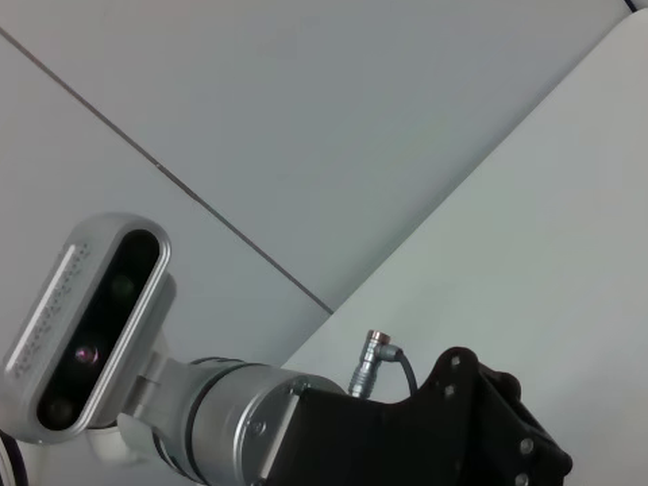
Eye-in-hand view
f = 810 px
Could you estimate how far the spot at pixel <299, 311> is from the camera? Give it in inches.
31.2 in

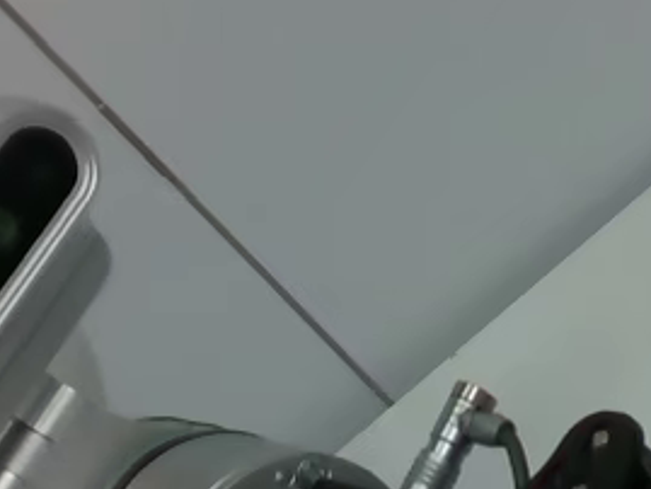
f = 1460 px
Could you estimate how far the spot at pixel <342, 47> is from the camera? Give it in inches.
28.0 in

